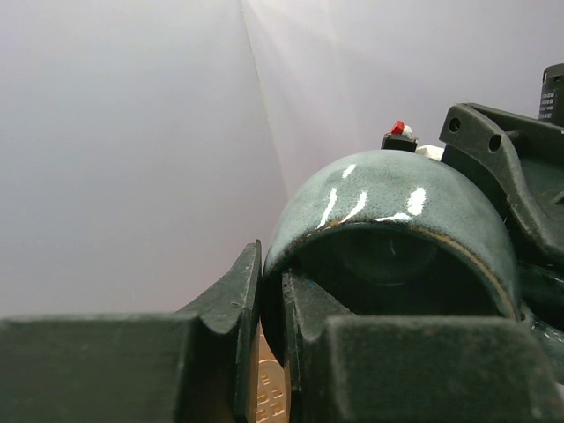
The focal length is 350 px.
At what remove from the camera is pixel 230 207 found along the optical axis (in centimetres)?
79.6

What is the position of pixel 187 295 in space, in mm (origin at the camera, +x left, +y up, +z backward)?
(179, -165, -698)

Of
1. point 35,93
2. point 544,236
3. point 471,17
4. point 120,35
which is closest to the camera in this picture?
point 544,236

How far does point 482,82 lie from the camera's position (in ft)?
1.735

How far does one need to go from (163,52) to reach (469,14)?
0.577m

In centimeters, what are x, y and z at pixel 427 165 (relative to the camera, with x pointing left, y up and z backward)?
(-5.3, 1.7, -12.0)

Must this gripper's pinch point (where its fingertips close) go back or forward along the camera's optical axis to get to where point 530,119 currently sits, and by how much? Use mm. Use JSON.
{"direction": "forward", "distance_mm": 21}

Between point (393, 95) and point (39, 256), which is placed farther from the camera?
point (393, 95)

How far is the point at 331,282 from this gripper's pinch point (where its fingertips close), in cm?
3.1

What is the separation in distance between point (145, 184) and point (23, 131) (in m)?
0.211

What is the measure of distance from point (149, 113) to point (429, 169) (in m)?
0.684

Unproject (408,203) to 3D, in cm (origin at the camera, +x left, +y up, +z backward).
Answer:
(-4.0, 0.3, -10.3)

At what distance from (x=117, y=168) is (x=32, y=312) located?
0.275 metres

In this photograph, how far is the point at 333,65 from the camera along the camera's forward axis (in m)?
0.708

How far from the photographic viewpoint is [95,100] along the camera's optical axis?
63.1 cm

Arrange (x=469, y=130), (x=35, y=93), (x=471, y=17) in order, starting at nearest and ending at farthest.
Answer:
(x=469, y=130) < (x=471, y=17) < (x=35, y=93)

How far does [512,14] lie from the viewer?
0.484 metres

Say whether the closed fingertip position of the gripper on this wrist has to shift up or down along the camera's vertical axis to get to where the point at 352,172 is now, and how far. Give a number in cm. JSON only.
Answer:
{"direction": "up", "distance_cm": 3.4}

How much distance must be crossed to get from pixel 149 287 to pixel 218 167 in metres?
0.300

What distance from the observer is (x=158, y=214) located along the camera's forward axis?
26.85 inches

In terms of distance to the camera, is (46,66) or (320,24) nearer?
(46,66)

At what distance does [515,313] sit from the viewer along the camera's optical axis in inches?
3.88

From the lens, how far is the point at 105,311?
23.20 inches

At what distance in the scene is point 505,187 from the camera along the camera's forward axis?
14.3 centimetres

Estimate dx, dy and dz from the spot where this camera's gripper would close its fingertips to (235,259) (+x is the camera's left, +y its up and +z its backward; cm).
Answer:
(8.9, -8.5, -64.0)

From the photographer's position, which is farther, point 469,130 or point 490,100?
point 490,100

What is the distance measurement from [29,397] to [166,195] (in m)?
0.699
